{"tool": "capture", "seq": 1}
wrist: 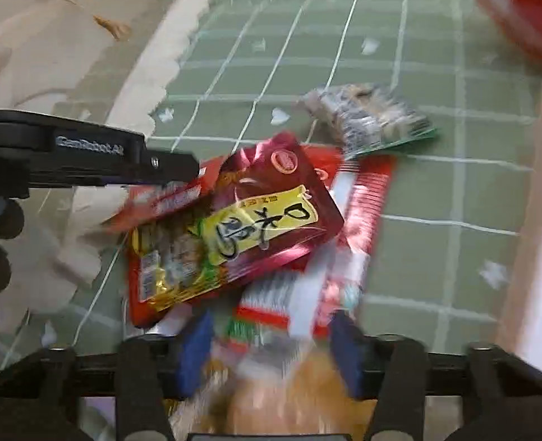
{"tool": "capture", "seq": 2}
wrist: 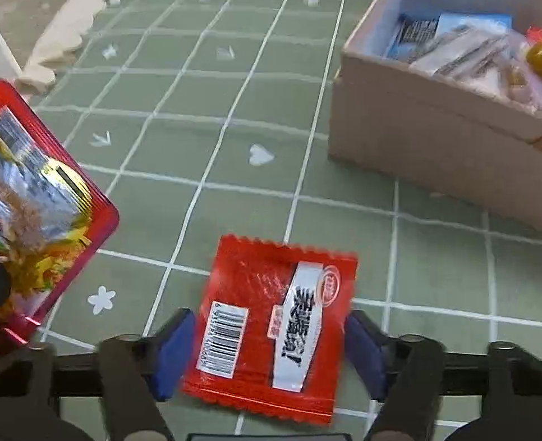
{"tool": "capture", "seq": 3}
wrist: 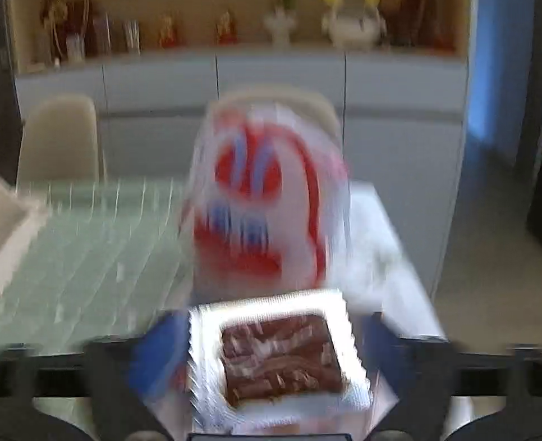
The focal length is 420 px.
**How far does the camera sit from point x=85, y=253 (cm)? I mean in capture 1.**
25.2 cm.

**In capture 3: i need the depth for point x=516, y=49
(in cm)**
252.2 cm.

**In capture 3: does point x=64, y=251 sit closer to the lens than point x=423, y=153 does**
Yes.

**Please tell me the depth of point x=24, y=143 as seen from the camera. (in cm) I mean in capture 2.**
15.9 cm.

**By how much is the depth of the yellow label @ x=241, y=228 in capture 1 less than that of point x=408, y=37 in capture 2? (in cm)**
5.1 cm.

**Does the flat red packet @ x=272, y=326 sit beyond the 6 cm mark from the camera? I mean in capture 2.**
Yes.

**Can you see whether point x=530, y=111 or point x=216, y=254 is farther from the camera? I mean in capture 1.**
Point x=530, y=111.

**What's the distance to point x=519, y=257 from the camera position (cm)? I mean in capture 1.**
18.6 cm.

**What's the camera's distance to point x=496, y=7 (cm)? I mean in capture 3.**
255.6 cm.

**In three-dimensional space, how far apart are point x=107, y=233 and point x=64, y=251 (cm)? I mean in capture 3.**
7.8 cm.

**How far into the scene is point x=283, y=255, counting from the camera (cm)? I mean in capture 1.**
20.0 cm.

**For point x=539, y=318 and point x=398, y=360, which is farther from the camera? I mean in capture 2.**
Point x=539, y=318.

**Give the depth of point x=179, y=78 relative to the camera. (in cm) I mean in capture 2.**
27.4 cm.

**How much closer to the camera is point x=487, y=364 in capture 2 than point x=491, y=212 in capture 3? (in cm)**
223.9 cm.

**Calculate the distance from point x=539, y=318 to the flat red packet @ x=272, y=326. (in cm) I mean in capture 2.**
12.8 cm.

